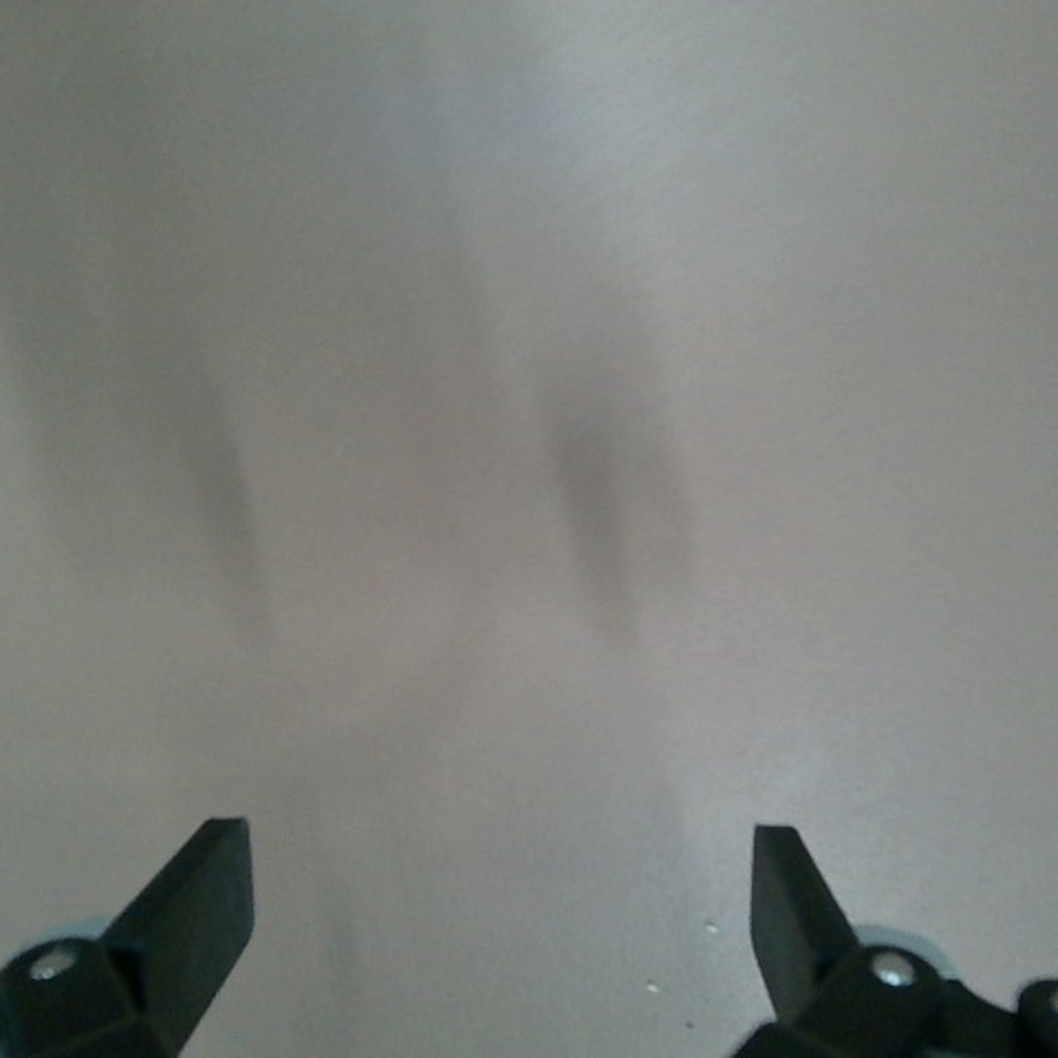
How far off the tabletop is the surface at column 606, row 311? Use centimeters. Roughly 0.0 cm.
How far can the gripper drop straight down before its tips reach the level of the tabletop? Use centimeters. Roughly 6.2 cm.
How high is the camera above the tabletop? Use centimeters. Roughly 21.7 cm.
